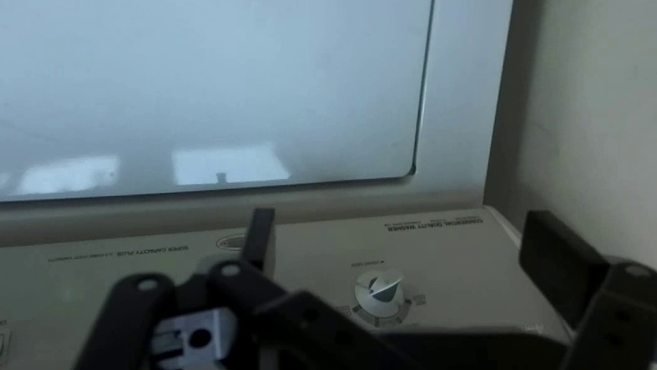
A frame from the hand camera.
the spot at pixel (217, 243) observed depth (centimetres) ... 36.9
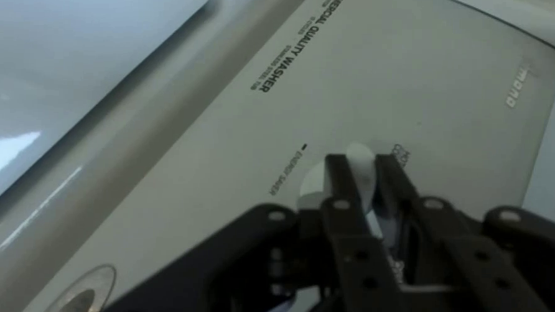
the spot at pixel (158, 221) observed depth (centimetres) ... 18.5
